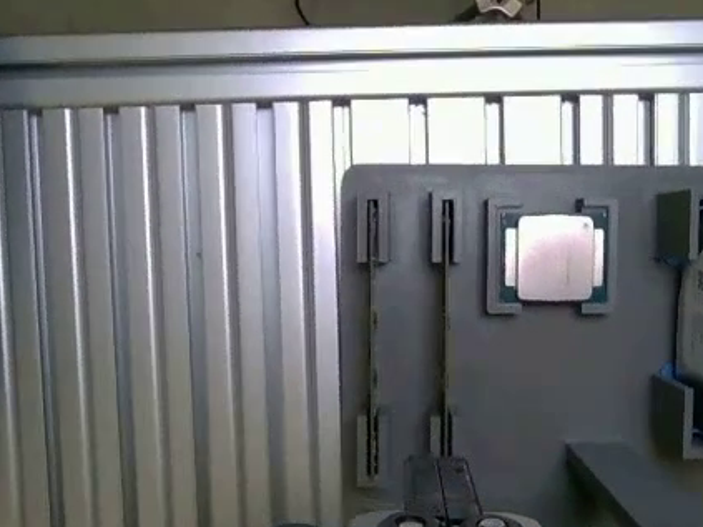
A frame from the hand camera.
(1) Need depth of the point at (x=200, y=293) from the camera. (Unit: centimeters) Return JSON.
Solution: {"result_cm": 35.2}
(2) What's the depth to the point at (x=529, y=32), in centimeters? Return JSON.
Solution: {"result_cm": 33.8}
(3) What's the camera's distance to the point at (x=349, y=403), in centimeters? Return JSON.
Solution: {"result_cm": 34.4}
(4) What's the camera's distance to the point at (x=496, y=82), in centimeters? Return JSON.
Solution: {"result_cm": 34.0}
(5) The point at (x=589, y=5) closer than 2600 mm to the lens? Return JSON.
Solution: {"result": true}
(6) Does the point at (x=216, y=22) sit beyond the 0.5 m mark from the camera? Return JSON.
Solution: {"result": true}
